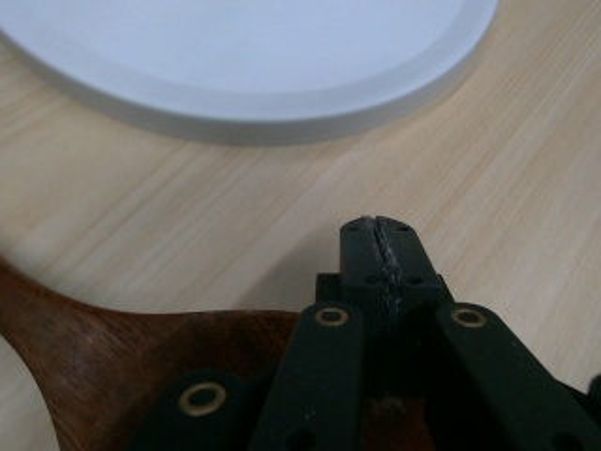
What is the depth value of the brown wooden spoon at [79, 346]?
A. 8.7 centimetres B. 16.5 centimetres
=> A. 8.7 centimetres
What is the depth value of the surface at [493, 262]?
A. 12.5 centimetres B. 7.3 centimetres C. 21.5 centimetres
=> A. 12.5 centimetres
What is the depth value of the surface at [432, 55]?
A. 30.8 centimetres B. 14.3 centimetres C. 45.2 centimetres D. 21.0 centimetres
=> B. 14.3 centimetres
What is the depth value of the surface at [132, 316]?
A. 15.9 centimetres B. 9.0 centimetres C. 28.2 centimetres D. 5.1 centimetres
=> B. 9.0 centimetres
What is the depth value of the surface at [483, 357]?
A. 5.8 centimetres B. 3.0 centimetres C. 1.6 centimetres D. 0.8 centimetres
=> A. 5.8 centimetres
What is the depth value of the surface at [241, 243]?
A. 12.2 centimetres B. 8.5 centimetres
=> A. 12.2 centimetres
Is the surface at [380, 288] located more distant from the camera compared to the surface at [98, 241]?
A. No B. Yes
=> A. No
